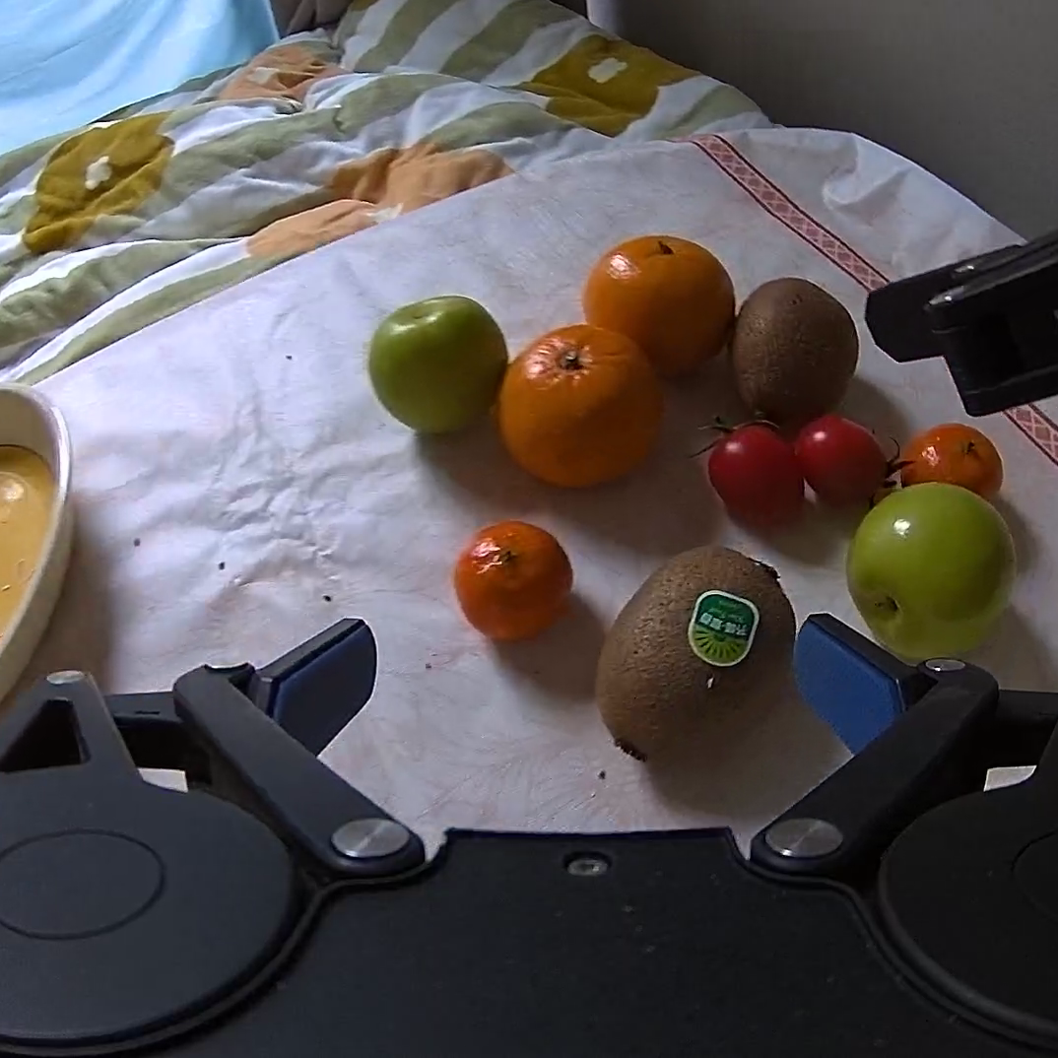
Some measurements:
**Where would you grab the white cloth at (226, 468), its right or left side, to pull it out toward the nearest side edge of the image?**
left

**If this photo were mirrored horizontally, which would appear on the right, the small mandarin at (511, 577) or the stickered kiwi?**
the small mandarin

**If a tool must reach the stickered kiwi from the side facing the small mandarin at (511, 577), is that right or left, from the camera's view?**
left

